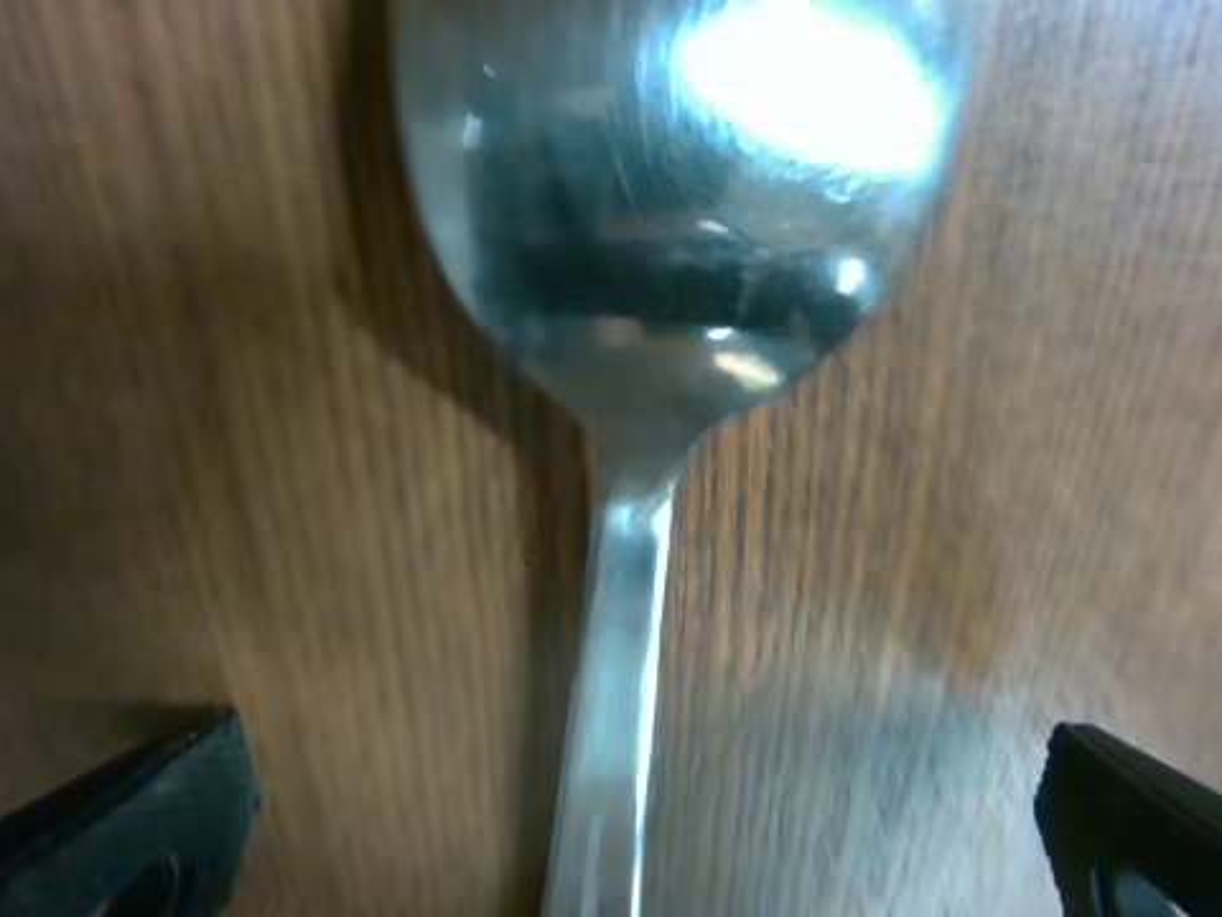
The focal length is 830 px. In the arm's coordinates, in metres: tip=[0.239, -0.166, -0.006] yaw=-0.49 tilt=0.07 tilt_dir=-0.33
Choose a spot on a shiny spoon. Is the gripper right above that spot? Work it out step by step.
Shiny spoon: pixel (678, 151)
Going straight down, the gripper lands at: (635, 725)
Offset right in the image ≈ 0.002 m
Offset up in the image ≈ 0.066 m
Image right, in the arm's axes = (cos(yaw), sin(yaw)) = (cos(-0.49), sin(-0.49)) = (0.882, -0.471)
Image up, in the arm's axes = (-sin(yaw), cos(yaw)) = (0.471, 0.882)
Move = offset right * image right + offset up * image up = 0.002 * (0.882, -0.471) + 0.066 * (0.471, 0.882) = (0.033, 0.057) m
Target = tip + move = (0.239, -0.166) + (0.033, 0.057) = (0.272, -0.109) m
Distance to move = sqrt(0.033^2 + 0.057^2) = 0.066 m
Lined up (within 0.02 m)? 0.066 >= 0.02, so no
